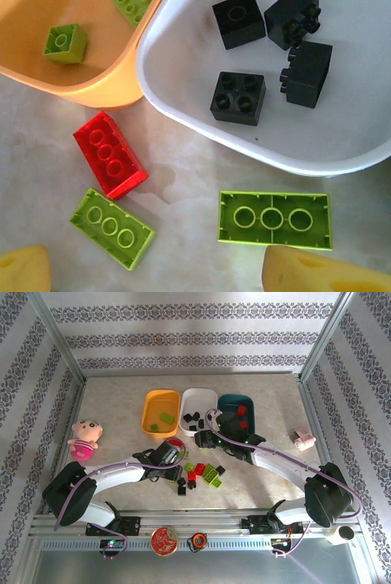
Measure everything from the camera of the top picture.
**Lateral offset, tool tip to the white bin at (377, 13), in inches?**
6.2 inches right

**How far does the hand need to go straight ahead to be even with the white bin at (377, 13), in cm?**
approximately 18.1 centimetres

